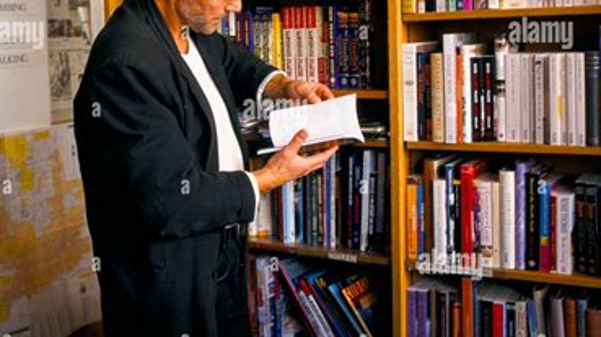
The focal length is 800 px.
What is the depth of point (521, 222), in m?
2.152
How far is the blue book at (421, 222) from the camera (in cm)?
228.9
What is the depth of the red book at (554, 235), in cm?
212.3
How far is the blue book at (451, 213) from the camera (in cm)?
224.6
